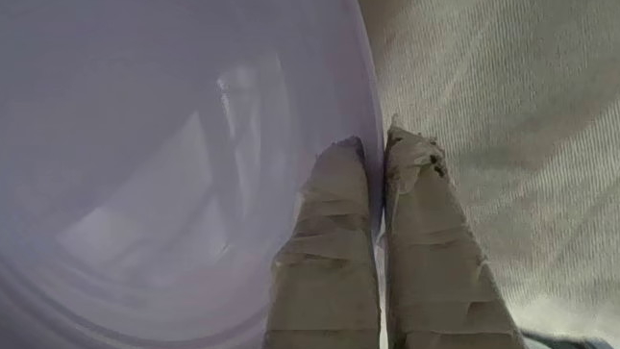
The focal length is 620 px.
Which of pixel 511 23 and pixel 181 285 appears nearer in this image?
pixel 511 23

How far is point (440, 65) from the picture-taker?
154 millimetres

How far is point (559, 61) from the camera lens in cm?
13.9

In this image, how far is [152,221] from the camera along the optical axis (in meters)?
0.205

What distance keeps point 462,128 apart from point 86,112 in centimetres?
12.1

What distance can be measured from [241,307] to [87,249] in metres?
0.062

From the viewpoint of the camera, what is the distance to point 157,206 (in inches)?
7.99

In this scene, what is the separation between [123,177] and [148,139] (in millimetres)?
18

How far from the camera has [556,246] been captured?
0.153 m

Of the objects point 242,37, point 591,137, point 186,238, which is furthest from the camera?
point 186,238

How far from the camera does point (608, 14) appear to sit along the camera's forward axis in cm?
13.0

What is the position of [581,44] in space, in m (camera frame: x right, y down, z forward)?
(0.060, -0.029, 0.136)

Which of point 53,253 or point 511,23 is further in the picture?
point 53,253

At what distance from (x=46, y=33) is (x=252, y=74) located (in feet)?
0.249

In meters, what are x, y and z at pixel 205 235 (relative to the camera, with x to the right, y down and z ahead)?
(-0.033, 0.019, 0.197)

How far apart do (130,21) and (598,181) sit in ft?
0.448

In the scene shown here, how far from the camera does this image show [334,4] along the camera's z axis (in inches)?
5.45

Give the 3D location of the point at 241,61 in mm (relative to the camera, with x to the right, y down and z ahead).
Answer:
(-18, -31, 170)

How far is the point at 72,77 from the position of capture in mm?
201

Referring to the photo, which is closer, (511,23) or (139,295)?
(511,23)

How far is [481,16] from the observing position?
5.75 inches

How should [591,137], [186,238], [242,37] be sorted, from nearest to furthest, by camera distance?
1. [591,137]
2. [242,37]
3. [186,238]

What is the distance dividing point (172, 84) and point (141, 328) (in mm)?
84
